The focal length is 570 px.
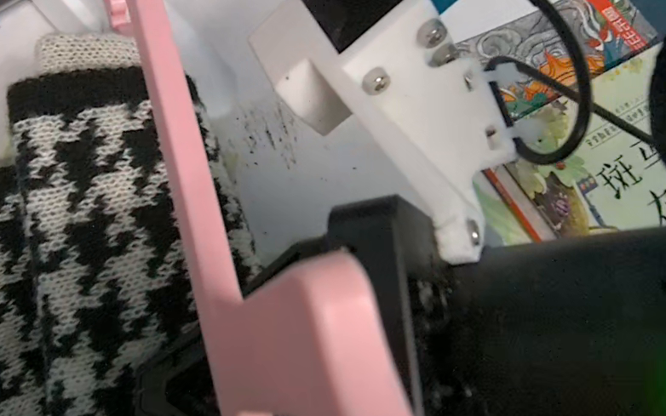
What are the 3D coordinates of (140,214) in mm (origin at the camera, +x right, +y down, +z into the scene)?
(-75, 3, 214)

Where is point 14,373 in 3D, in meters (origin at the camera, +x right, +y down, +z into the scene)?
(-0.120, 0.058, 0.204)

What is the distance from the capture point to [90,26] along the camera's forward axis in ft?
0.88

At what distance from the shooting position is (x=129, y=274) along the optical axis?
20.7 centimetres

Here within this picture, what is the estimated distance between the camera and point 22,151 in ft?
0.68

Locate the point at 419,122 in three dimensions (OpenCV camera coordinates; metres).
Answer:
(0.021, -0.021, 0.151)

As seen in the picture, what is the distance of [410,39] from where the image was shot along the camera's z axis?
0.479ft

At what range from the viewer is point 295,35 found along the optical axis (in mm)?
147

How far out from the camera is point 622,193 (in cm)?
33.3

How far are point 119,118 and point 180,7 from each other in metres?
0.10

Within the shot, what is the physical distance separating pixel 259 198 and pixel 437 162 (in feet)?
0.42

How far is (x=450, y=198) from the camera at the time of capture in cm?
15.0

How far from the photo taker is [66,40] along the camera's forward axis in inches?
10.00

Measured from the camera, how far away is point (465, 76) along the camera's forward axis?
0.509 ft

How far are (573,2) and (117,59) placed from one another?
289 millimetres
